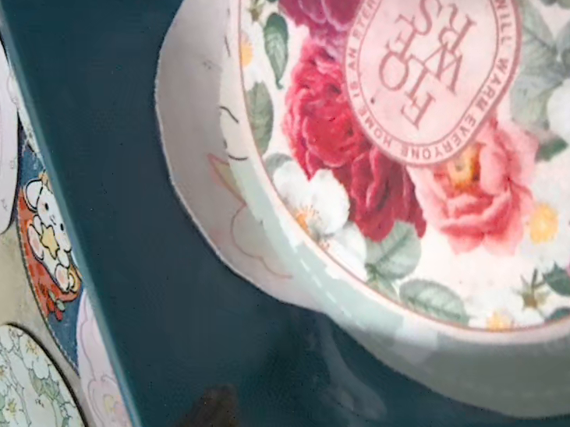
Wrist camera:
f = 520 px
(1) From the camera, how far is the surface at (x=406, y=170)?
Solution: It's roughly 17.4 centimetres from the lens.
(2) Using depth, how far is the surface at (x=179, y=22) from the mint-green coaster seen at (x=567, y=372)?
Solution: Roughly 19.5 centimetres.
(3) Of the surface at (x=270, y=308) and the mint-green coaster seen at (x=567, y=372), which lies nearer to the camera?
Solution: The mint-green coaster seen at (x=567, y=372) sits closer.
